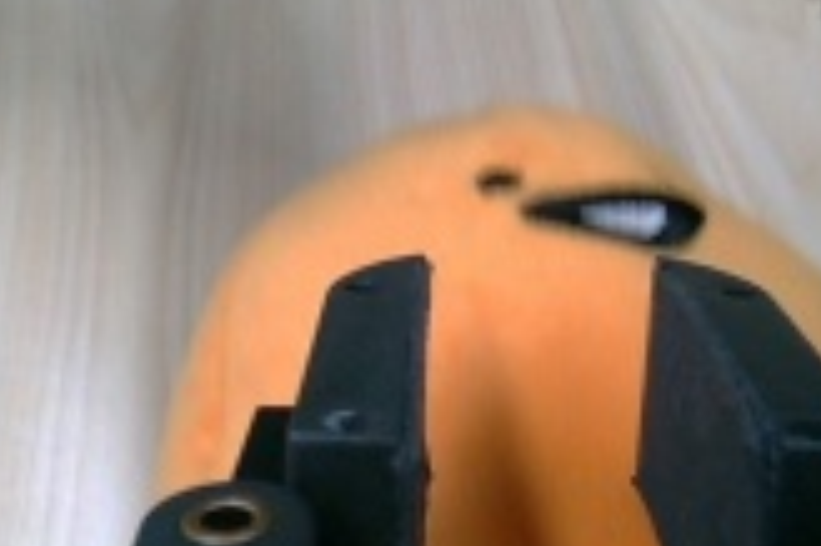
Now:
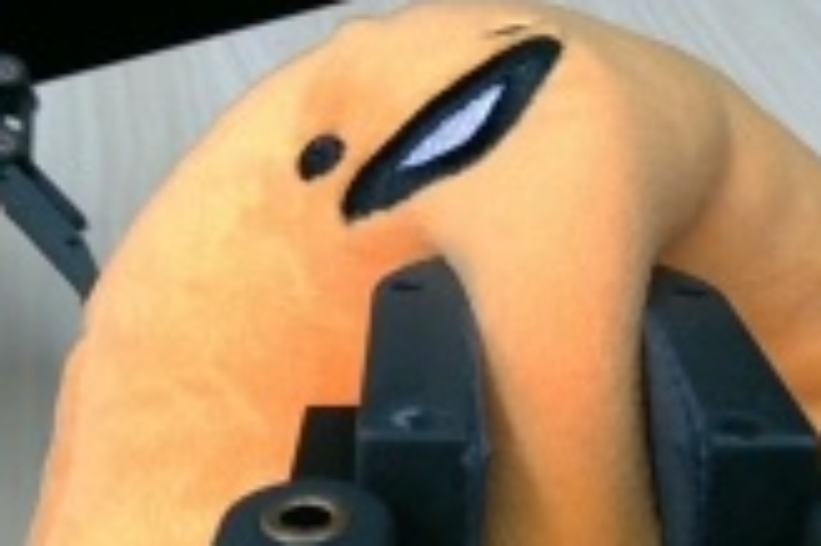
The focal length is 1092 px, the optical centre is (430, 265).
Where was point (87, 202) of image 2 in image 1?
out of view
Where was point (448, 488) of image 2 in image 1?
on the gripper
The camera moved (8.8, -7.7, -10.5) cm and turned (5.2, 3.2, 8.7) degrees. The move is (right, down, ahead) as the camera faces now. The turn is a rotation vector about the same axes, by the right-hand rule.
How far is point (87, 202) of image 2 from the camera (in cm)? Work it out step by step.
Same point in image 1: out of view, so can't triangulate
Depth ≈ 48.5 cm
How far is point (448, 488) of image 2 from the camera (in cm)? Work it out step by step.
Same point in image 1: it moves with the camera, so can't triangulate
Depth ≈ 7.1 cm
